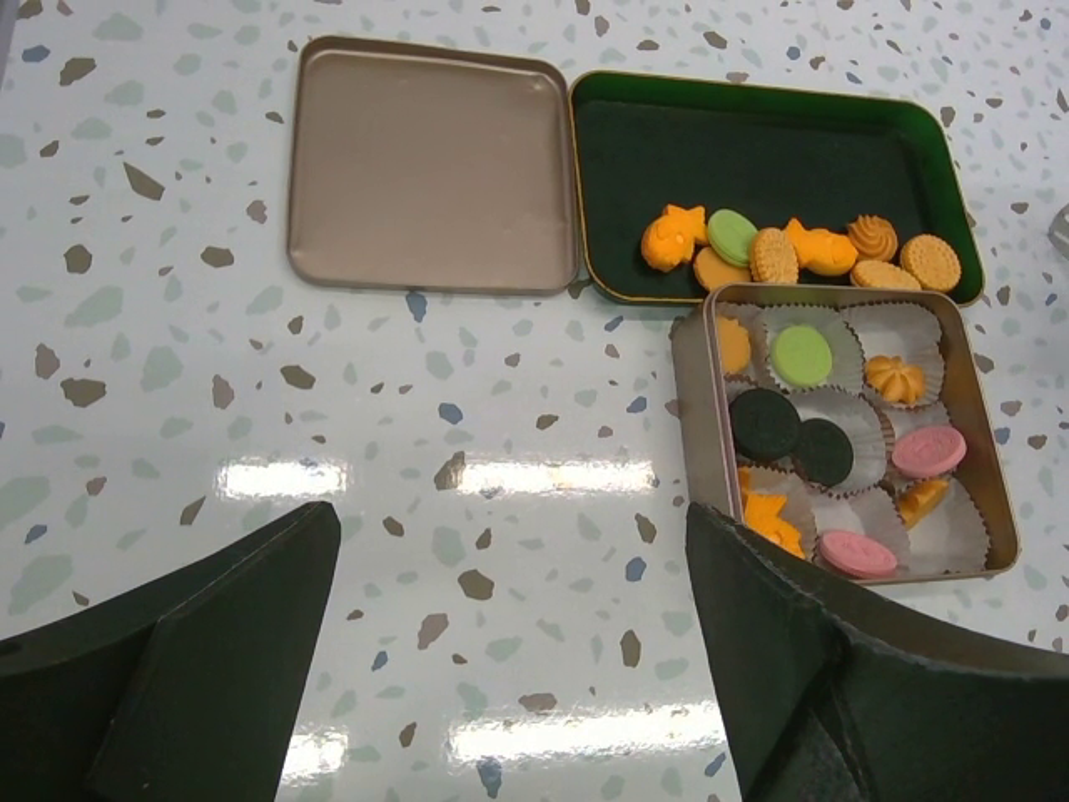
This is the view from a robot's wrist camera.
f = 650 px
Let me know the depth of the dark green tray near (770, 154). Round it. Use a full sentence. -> Relative to the camera, the dark green tray near (770, 154) sits at a depth of 50cm.
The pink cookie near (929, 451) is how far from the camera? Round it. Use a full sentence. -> The scene depth at the pink cookie near (929, 451) is 42cm.
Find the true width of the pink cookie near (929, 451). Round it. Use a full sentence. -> Side to side, the width of the pink cookie near (929, 451) is about 4cm.
